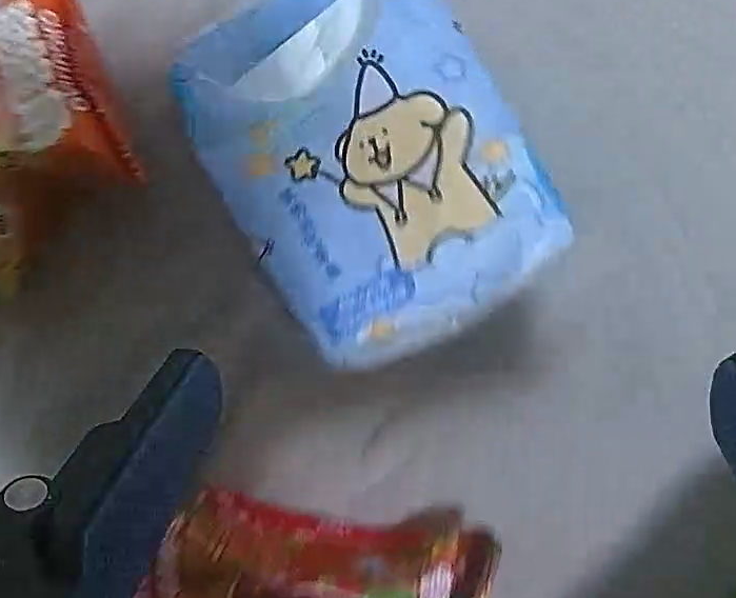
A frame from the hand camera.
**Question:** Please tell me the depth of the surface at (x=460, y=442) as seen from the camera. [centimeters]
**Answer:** 19.2 cm.

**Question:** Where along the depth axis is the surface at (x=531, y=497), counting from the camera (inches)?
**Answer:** 7.6 in.

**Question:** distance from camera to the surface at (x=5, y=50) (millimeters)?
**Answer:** 155 mm.

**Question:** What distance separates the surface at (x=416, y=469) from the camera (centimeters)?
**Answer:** 19.5 cm.

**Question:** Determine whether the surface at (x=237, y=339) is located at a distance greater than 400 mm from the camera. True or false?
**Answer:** False.

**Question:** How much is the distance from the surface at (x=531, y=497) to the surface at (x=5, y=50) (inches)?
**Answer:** 8.0 in.

